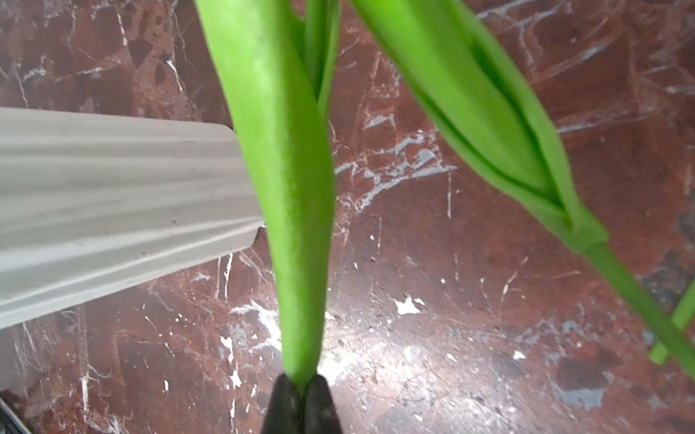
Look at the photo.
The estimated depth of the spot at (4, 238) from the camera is 4.2 inches.
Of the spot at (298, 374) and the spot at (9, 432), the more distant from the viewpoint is the spot at (9, 432).
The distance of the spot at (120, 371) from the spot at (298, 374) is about 13.0 inches.
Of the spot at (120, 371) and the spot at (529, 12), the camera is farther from the spot at (120, 371).
